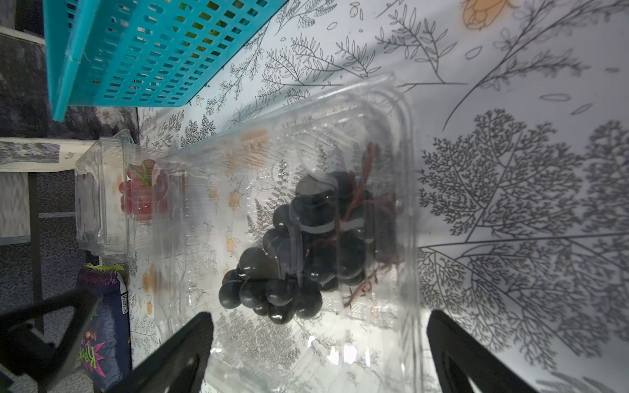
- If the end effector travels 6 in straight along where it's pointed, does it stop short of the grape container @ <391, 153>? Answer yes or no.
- no
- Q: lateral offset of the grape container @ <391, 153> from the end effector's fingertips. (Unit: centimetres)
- right: 4.3 cm
